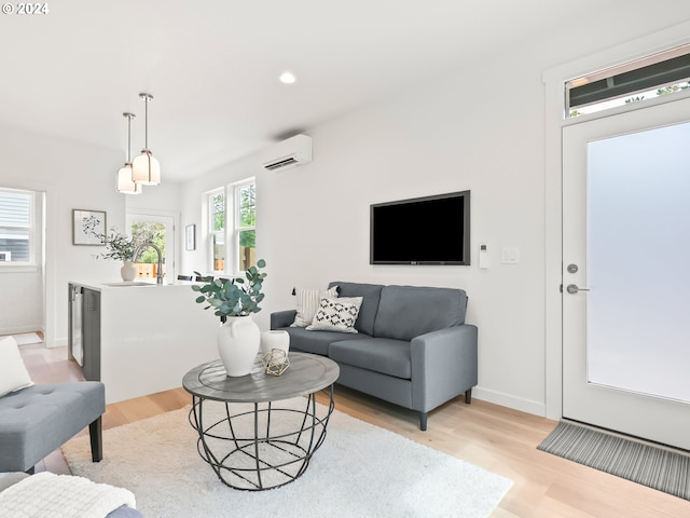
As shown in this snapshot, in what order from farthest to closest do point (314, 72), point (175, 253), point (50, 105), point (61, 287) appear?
point (175, 253)
point (61, 287)
point (50, 105)
point (314, 72)

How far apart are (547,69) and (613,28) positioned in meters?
0.41

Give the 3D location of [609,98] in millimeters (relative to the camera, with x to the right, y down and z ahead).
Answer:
(1706, -1032, 2439)

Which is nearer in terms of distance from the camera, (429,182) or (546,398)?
(546,398)

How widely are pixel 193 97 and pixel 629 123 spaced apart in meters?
3.60

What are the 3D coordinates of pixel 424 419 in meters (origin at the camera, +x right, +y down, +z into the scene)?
(0.51, 1.03, 2.43)

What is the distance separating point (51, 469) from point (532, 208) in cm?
332

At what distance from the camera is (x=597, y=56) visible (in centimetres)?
245

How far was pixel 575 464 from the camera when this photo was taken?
2029 millimetres

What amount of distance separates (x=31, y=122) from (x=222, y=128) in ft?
7.14

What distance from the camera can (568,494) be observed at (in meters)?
1.77

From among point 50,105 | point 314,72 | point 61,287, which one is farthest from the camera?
point 61,287

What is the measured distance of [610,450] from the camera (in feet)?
7.06

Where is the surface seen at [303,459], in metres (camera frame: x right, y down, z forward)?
(-0.21, 1.03, 1.95)

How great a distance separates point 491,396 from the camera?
2.93m

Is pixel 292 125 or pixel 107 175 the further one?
pixel 107 175

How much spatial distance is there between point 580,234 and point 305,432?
86.8 inches

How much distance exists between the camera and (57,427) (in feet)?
5.44

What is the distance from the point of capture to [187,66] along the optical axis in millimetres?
3105

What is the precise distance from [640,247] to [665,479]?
1.25m

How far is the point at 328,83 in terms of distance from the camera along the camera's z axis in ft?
11.3

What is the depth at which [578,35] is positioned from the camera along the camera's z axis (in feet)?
8.34

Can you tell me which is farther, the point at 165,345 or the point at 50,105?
the point at 50,105
